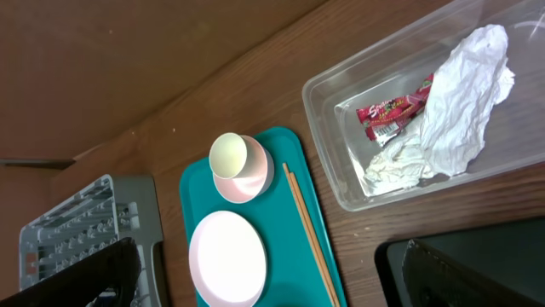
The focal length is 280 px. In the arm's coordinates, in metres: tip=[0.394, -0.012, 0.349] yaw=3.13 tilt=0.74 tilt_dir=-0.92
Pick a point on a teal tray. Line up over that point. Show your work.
Teal tray: at (294, 285)
Where the gripper would land: (391, 204)
Error right in the picture ≈ -0.157 m
Error up in the picture ≈ -0.139 m
Picture right, in the arm's axes = (cos(yaw), sin(yaw)) = (cos(3.13), sin(3.13)) = (-1.000, 0.012)
Picture up, in the arm's axes = (-sin(yaw), cos(yaw)) = (-0.012, -1.000)
Move = error right * picture right + error up * picture up = -0.157 * (-1.000, 0.012) + (-0.139) * (-0.012, -1.000) = (0.159, 0.137) m
Goal = tip + move = (0.394, -0.012) + (0.159, 0.137) = (0.553, 0.125) m
Distance to move = sqrt(0.159^2 + 0.137^2) = 0.210 m
Lined up before moving (within 0.02 m)? 0.210 >= 0.02, so no
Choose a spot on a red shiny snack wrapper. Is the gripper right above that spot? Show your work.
Red shiny snack wrapper: at (387, 116)
Where the gripper would land: (391, 204)
Error right in the picture ≈ 0.005 m
Error up in the picture ≈ 0.121 m
Picture right, in the arm's axes = (cos(yaw), sin(yaw)) = (cos(3.13), sin(3.13)) = (-1.000, 0.012)
Picture up, in the arm's axes = (-sin(yaw), cos(yaw)) = (-0.012, -1.000)
Move = error right * picture right + error up * picture up = 0.005 * (-1.000, 0.012) + 0.121 * (-0.012, -1.000) = (-0.006, -0.121) m
Goal = tip + move = (0.394, -0.012) + (-0.006, -0.121) = (0.388, -0.133) m
Distance to move = sqrt((-0.006)^2 + (-0.121)^2) = 0.121 m
Lined up (within 0.02 m)? 0.121 >= 0.02, so no
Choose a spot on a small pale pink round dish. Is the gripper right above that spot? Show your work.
Small pale pink round dish: at (239, 190)
Where the gripper would land: (391, 204)
Error right in the picture ≈ -0.244 m
Error up in the picture ≈ 0.019 m
Picture right, in the arm's axes = (cos(yaw), sin(yaw)) = (cos(3.13), sin(3.13)) = (-1.000, 0.012)
Picture up, in the arm's axes = (-sin(yaw), cos(yaw)) = (-0.012, -1.000)
Move = error right * picture right + error up * picture up = -0.244 * (-1.000, 0.012) + 0.019 * (-0.012, -1.000) = (0.244, -0.022) m
Goal = tip + move = (0.394, -0.012) + (0.244, -0.022) = (0.638, -0.034) m
Distance to move = sqrt(0.244^2 + (-0.022)^2) = 0.245 m
Lined up (within 0.02 m)? 0.245 >= 0.02, so no
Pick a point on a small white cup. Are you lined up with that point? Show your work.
Small white cup: at (232, 156)
Where the gripper would land: (391, 204)
Error right in the picture ≈ -0.231 m
Error up in the picture ≈ 0.074 m
Picture right, in the arm's axes = (cos(yaw), sin(yaw)) = (cos(3.13), sin(3.13)) = (-1.000, 0.012)
Picture up, in the arm's axes = (-sin(yaw), cos(yaw)) = (-0.012, -1.000)
Move = error right * picture right + error up * picture up = -0.231 * (-1.000, 0.012) + 0.074 * (-0.012, -1.000) = (0.230, -0.077) m
Goal = tip + move = (0.394, -0.012) + (0.230, -0.077) = (0.624, -0.089) m
Distance to move = sqrt(0.230^2 + (-0.077)^2) = 0.243 m
Lined up (within 0.02 m)? 0.243 >= 0.02, so no
